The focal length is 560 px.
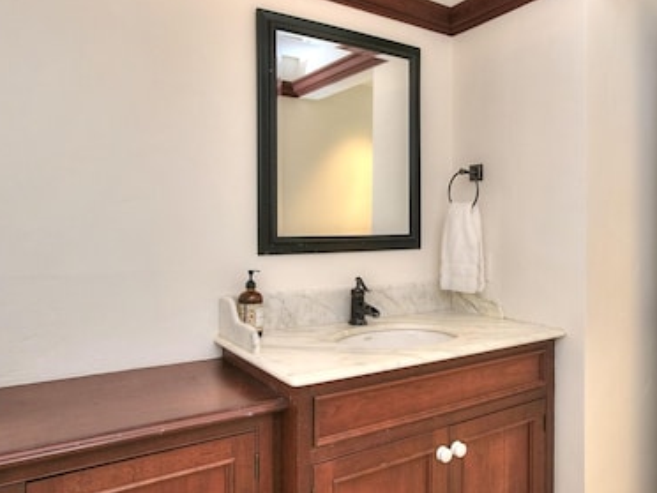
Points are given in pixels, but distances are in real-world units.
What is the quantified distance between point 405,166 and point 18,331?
1.50m

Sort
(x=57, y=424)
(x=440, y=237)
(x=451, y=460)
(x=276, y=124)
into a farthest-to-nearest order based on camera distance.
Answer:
(x=440, y=237) → (x=276, y=124) → (x=451, y=460) → (x=57, y=424)

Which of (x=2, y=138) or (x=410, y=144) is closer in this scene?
(x=2, y=138)

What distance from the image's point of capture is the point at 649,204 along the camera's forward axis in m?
2.09

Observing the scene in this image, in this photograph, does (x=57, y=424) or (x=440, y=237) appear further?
(x=440, y=237)

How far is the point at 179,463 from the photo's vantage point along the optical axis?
1385 millimetres

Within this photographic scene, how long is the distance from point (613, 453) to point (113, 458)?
1701mm

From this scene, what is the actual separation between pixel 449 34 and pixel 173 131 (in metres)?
1.32

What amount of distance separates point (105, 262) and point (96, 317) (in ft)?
0.55

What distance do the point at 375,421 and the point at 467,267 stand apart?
91 cm

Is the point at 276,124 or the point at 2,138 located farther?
the point at 276,124

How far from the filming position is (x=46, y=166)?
1.77m

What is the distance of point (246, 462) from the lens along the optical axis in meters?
1.47

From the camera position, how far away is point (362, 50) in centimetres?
229

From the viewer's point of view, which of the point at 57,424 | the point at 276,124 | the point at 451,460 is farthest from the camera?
the point at 276,124

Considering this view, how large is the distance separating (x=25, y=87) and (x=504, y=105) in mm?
1624

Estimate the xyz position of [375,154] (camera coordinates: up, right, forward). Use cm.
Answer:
(37, 20, 231)

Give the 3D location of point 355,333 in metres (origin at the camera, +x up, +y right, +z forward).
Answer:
(-0.32, 0.11, 2.06)

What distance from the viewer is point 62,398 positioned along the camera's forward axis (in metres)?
1.58

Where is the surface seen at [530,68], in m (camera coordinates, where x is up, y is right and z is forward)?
(0.68, 0.78, 2.10)

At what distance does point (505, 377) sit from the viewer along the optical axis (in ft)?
6.00

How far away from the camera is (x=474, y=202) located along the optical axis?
2.36 meters

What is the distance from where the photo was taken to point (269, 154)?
2.06m
